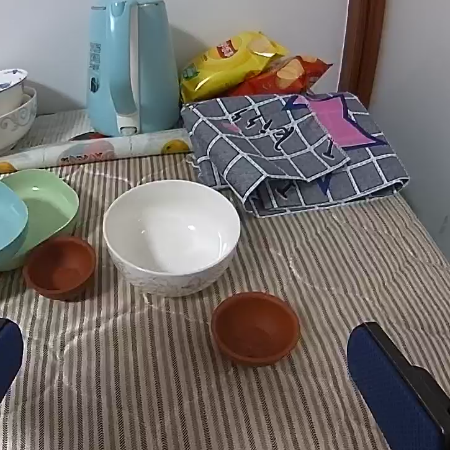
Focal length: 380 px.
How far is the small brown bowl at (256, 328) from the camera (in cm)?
30.8
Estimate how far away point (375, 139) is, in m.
0.472
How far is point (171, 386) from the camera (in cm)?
28.0
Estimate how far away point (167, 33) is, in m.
0.505
